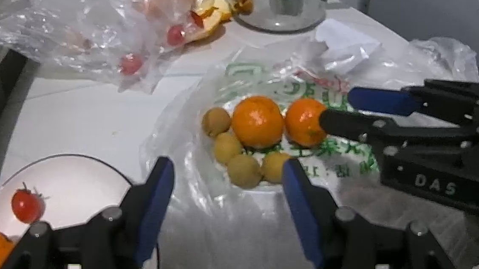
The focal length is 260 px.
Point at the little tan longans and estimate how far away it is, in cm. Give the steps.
Position in the image: (244, 171)
Edges: (239, 154), (248, 188)
Span in pixels = sqrt((248 - 239)^2 + (188 - 154)^2) = 35 px
Real span ≈ 2.7 cm
Distance from the camera = focal length * real span / span in pixels = 260 * 2.7 / 35 = 20.1 cm
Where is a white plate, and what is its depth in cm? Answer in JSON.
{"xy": [66, 165], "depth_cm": 18.6}
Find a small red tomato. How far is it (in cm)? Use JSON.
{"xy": [27, 206], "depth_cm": 15.5}
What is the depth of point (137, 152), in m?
0.231
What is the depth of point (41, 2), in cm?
22.4
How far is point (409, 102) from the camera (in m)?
0.151
